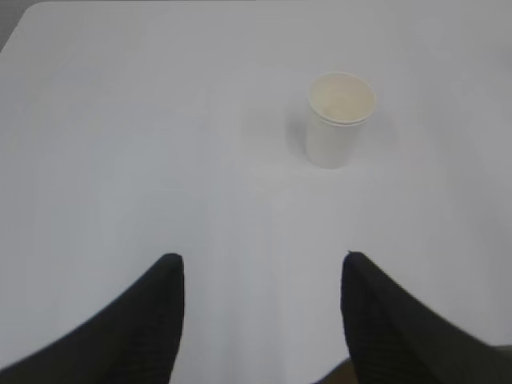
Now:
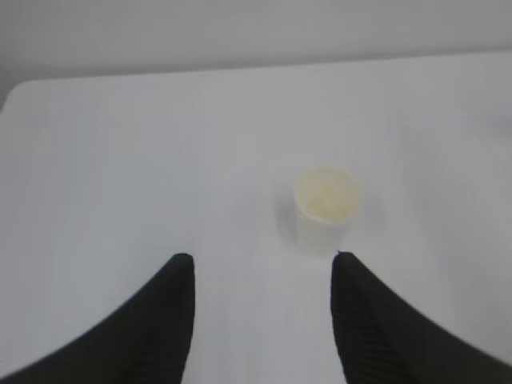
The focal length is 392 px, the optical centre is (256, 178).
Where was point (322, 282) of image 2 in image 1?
[331, 191]
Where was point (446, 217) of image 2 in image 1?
[460, 141]
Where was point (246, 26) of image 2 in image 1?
out of view
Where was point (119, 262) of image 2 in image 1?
[132, 162]
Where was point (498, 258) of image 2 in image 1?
[510, 179]
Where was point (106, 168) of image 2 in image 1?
[120, 81]
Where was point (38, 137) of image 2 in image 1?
[53, 50]
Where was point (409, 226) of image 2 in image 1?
[421, 147]
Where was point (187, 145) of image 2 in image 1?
[202, 65]
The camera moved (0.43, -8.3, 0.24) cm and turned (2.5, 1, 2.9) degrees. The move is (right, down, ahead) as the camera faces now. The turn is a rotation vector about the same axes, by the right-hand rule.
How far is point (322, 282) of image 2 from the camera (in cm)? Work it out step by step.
Match in image 1: (331, 191)
Lens distortion: small
Corrected for the turn = (331, 191) rotated by (-2.5, -1, -2.9) degrees = (325, 204)
Disparity in y = 204 - 282 = -78 px
Pixels from centre = 204 - 178 = 26 px
Depth = (focal length * move down - pixels from centre * move ahead) / disparity = (392 * (-8.3) - 26 * 0.24) / (-78) = (-3253.6 - 6.24) / (-78) = -3259.84 / (-78) = 41.8 cm
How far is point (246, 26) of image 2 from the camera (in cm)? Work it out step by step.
Match in image 1: out of view, so can't triangulate
Depth ≈ 65.0 cm
